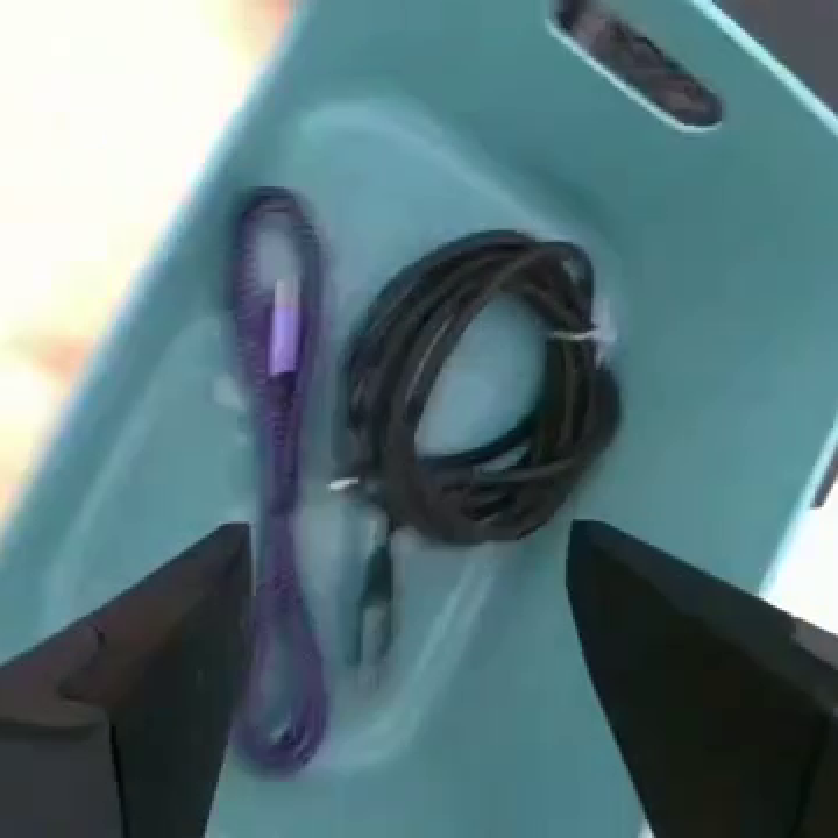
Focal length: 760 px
Q: Work out whether, in its camera frame, the gripper shifts up or down to point straight at the teal bin near (436, 117).
A: Up.
Q: How much further along its pointing direction must the tool tip go to reach the level of the teal bin near (436, 117)? Roughly is fine. Say it as you would aloud.
A: Twelve centimetres.
Q: Left or right of the claw is the teal bin near (436, 117)?
A: Right.
